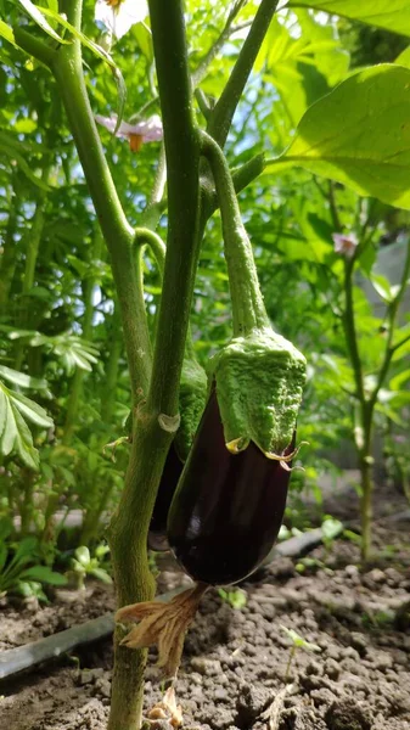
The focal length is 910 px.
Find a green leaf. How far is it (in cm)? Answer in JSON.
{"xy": [97, 55], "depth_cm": 48.4}
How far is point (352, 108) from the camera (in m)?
0.506
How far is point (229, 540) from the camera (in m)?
0.437
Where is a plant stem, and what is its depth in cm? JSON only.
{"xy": [236, 247], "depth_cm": 44.9}
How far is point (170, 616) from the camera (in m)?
0.436
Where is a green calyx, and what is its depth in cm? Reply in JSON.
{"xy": [259, 391], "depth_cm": 42.2}
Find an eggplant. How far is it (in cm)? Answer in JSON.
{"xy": [225, 505], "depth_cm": 43.4}
